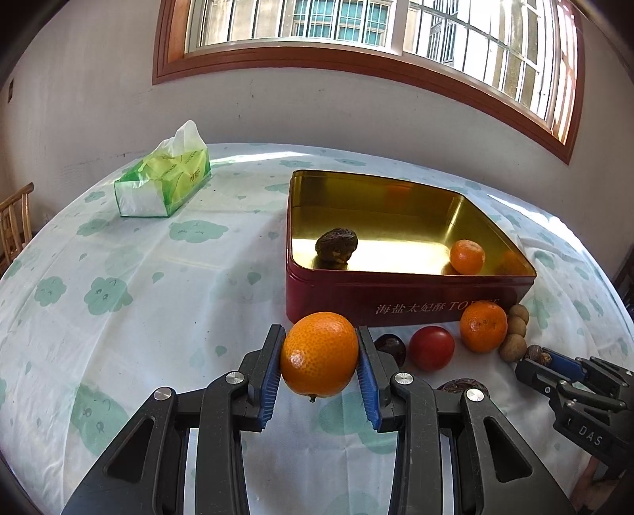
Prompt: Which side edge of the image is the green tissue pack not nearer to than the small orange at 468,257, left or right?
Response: right

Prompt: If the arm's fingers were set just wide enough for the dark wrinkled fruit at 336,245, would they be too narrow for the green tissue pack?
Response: yes

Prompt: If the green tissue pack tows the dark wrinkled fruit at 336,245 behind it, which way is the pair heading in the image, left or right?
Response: left

